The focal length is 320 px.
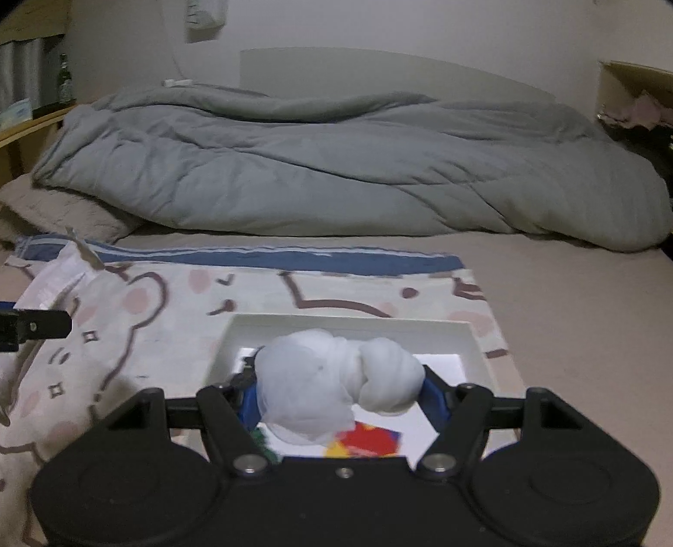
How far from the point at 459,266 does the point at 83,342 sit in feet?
1.959

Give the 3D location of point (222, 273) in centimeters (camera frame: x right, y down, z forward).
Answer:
(-16.3, -0.2, 44.1)

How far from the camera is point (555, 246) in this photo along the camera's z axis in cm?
61.7

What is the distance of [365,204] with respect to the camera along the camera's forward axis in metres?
0.602

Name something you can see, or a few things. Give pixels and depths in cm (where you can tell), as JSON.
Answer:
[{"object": "rumpled grey duvet", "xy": [341, 164], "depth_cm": 61.4}, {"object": "bottle", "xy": [66, 84]}, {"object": "bear-print sheet", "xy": [124, 320], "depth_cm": 37.6}, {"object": "white box", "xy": [349, 324], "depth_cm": 34.7}]

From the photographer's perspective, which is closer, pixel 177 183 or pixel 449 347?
pixel 449 347

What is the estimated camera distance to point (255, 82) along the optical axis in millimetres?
936

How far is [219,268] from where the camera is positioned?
0.447m

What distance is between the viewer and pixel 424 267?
1.654 feet

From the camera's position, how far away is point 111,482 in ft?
0.129

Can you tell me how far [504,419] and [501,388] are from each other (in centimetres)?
25.6

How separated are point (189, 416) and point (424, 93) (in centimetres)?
111.7

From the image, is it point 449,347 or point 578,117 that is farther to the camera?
point 578,117

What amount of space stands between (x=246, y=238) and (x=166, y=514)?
60.1cm

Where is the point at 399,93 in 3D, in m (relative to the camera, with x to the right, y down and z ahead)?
(0.185, -0.545, 0.850)

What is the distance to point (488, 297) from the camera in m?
0.466

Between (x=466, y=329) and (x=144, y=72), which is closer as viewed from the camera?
(x=466, y=329)

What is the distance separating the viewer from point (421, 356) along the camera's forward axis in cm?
35.6
